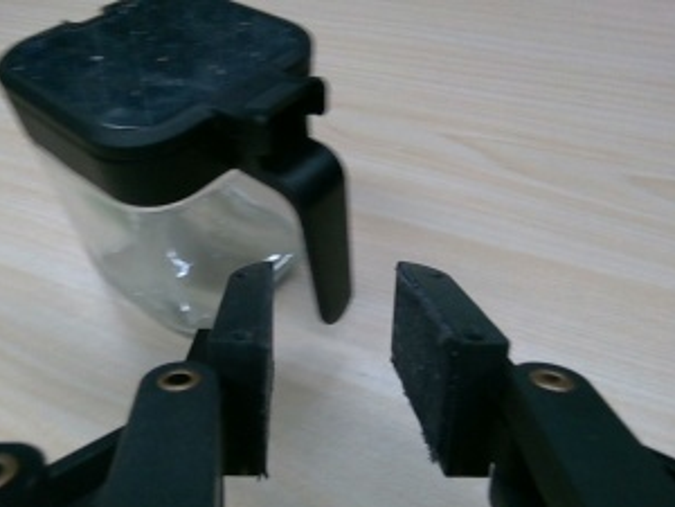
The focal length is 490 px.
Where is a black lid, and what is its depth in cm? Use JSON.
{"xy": [154, 89], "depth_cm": 11.3}
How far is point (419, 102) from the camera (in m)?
0.272
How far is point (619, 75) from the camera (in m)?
0.284
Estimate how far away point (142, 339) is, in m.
0.179
